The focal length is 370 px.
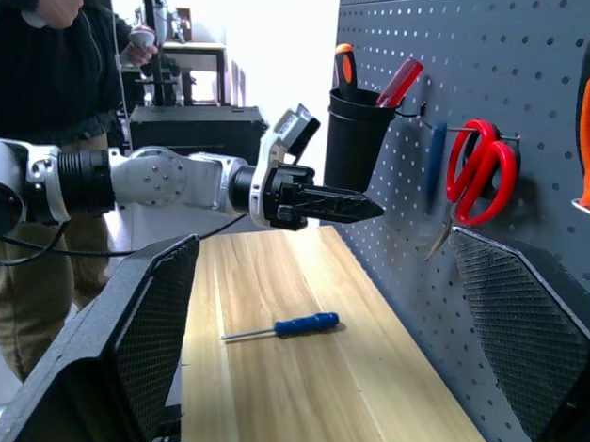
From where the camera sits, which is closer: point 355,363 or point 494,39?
point 494,39

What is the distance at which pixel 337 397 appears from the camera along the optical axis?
40.0 centimetres

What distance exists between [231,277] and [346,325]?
0.204 m

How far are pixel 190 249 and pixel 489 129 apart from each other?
27.7 cm

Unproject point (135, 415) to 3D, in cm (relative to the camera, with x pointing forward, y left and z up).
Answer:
(6.5, 2.8, -3.4)

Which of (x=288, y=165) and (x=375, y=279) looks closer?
(x=288, y=165)

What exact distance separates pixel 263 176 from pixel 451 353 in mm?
308

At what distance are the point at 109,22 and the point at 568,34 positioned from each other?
1027 millimetres

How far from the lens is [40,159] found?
31.8cm

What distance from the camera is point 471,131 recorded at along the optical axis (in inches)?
12.36

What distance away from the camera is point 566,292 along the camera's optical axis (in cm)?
6.7

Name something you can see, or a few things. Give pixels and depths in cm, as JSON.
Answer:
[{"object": "person", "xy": [51, 71], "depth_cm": 86.6}]

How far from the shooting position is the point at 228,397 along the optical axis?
15.67 inches

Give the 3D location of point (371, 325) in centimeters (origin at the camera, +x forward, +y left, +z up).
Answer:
(49.7, -10.2, -14.0)

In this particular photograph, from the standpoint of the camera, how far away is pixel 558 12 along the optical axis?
25.8 centimetres

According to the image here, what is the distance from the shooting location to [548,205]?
0.919ft

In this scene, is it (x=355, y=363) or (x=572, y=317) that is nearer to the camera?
(x=572, y=317)

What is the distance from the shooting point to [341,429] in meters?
0.366
